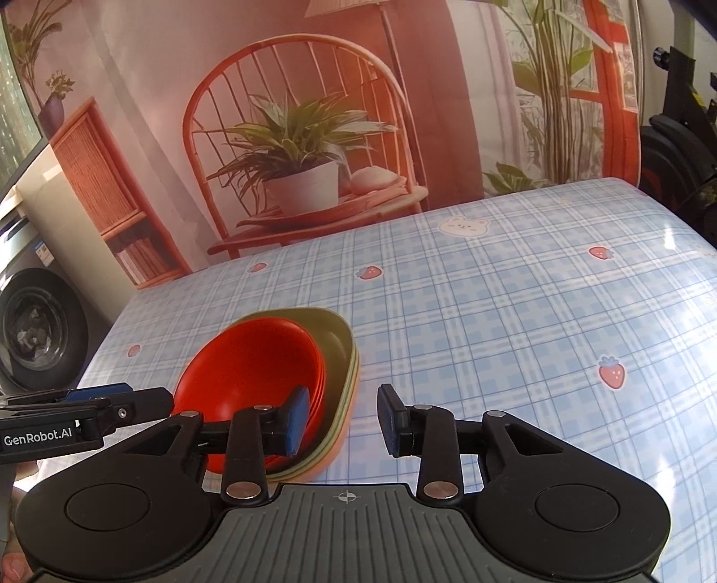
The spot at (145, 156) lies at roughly 522 millimeters from the camera.
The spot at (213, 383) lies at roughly 242 millimeters from the camera.
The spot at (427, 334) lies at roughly 289 millimeters from the camera.
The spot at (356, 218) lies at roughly 621 millimeters from the camera.
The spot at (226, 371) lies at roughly 247 millimeters from the camera.
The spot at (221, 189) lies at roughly 588 millimeters from the camera.
